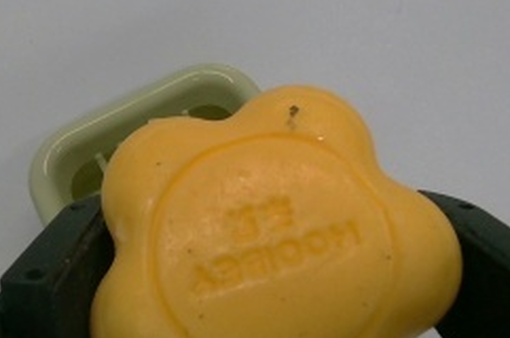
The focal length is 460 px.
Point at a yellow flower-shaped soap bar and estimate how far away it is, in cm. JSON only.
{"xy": [286, 269], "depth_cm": 6.4}
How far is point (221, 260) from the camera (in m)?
0.064
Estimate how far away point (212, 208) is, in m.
0.066
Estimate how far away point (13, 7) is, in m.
0.212
